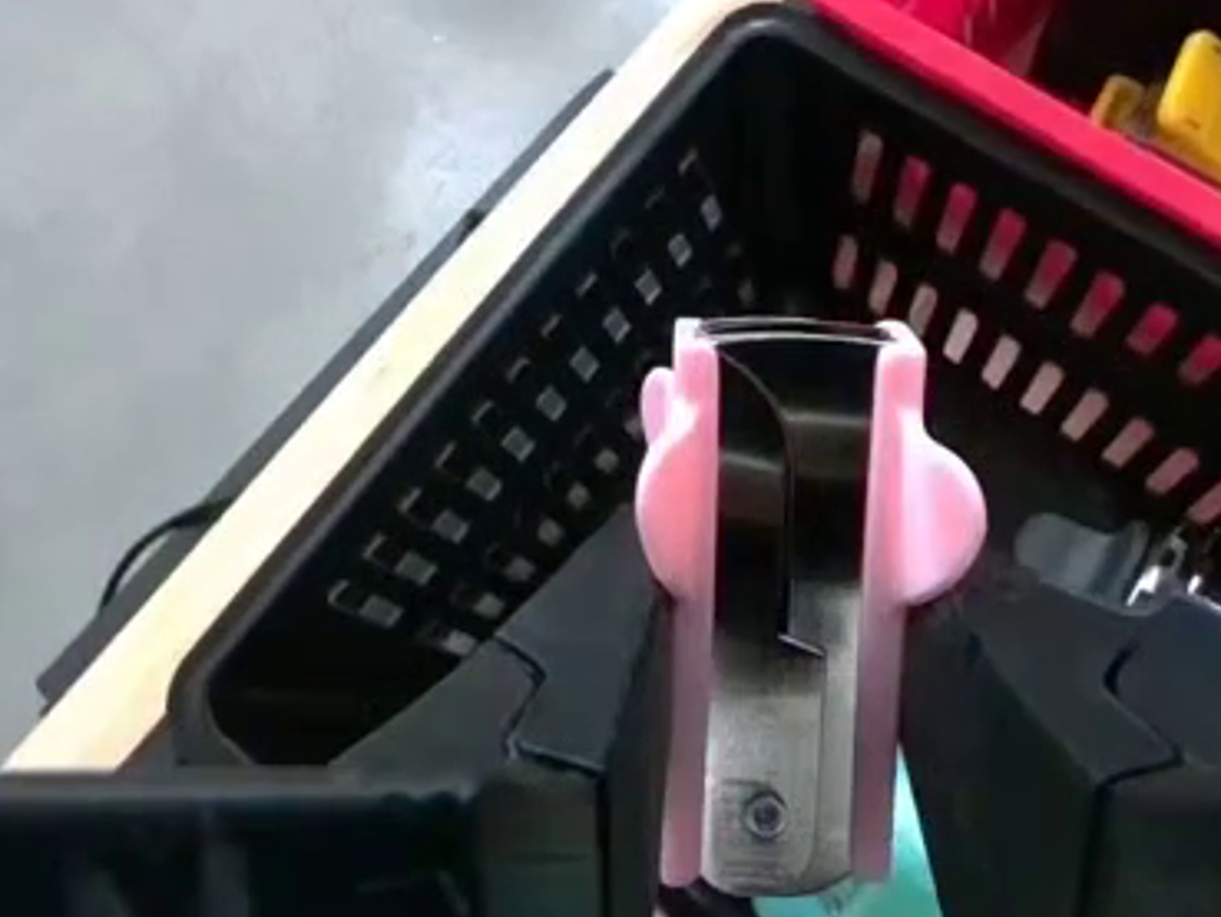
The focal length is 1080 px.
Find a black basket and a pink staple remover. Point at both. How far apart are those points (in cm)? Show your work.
Black basket: pixel (1153, 395), depth ≈ 13.7 cm
Pink staple remover: pixel (809, 508), depth ≈ 9.3 cm
Gap across the image ≈ 5.0 cm
Depth gap = 13.7 − 9.3 = 4.4 cm
Distance = √(gap across the image² + depth gap²) = √(5.0² + 4.4²) = 6.7 cm
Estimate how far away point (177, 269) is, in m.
1.141
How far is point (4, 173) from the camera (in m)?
1.218
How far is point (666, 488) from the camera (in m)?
0.095
